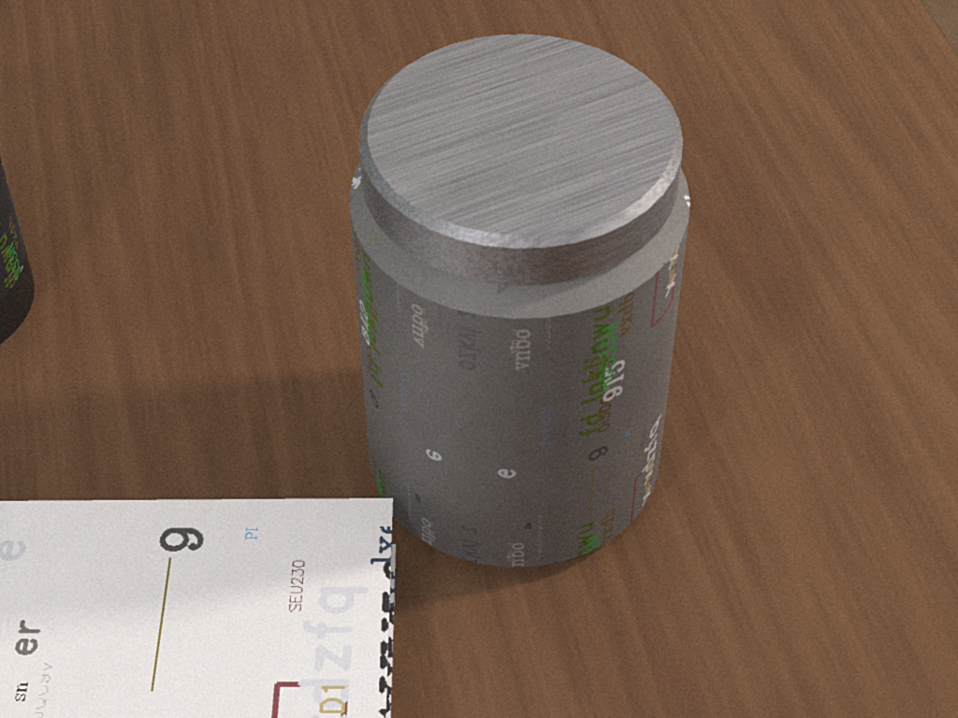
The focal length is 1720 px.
<question>Using depth, how far is the jar at pixel (517,294) from the spot at pixel (600,115)? (in millimeters)</question>
<answer>47 mm</answer>
<question>How far into the scene is the jar at pixel (517,294), counting from the camera? (in millimeters)</question>
<answer>371 mm</answer>
<question>Give me the depth of the spot at pixel (21,709). (in millimeters)</question>
<answer>396 mm</answer>
<question>What depth does the camera see the spot at pixel (533,85) at? (in millimeters)</question>
<answer>393 mm</answer>
<question>Can you tell how far the spot at pixel (600,115) is from the camera? (in millimeters)</question>
<answer>385 mm</answer>
